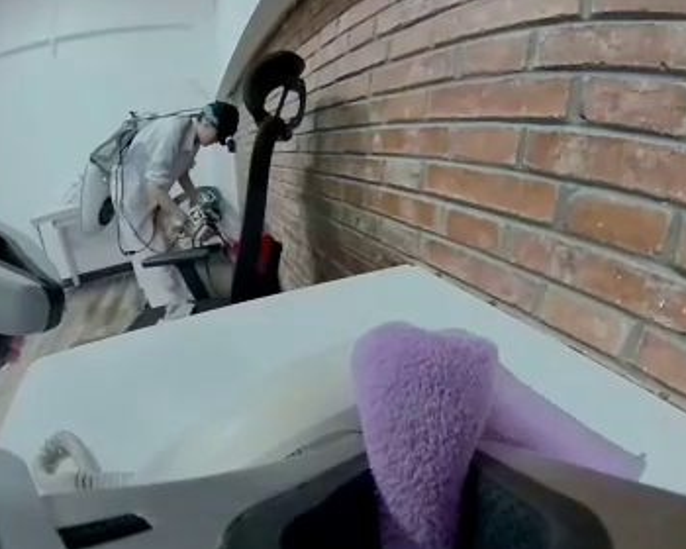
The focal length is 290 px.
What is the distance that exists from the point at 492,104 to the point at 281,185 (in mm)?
1071

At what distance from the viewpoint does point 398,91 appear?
48.2 cm

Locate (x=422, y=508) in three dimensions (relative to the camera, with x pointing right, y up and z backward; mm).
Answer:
(18, -63, -64)

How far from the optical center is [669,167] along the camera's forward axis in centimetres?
15.3

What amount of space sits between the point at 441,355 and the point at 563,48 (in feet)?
1.187

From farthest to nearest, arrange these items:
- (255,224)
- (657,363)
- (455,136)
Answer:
(255,224) → (455,136) → (657,363)

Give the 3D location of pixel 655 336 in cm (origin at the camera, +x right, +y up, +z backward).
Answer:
(29.8, -5.8, -18.1)

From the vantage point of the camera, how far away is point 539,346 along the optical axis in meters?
0.285

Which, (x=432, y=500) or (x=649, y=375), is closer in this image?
(x=432, y=500)

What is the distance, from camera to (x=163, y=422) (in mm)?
235

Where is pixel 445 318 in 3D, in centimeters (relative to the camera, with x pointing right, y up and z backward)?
(13.0, -5.7, -35.9)

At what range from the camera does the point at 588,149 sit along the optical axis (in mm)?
221

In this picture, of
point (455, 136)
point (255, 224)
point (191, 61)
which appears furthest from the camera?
point (191, 61)

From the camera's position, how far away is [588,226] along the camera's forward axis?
0.774 ft

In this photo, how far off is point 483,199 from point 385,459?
0.372 metres

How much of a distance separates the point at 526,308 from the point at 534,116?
238 millimetres

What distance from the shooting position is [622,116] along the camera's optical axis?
182mm

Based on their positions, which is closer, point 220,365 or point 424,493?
point 424,493

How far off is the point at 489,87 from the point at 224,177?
9.481 feet

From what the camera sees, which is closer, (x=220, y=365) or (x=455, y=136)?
(x=220, y=365)

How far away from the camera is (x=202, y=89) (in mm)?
2447

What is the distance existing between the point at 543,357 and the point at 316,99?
2.845ft

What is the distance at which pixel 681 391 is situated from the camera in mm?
156
